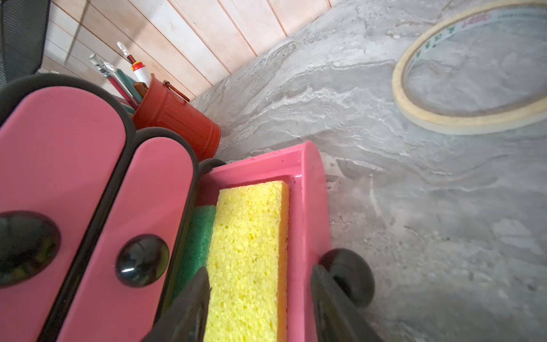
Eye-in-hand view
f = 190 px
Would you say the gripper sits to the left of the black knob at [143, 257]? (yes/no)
No

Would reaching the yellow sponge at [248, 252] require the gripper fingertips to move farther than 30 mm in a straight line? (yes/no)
Yes

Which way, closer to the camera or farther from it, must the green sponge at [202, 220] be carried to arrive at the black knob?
closer

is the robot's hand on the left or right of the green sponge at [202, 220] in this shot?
right

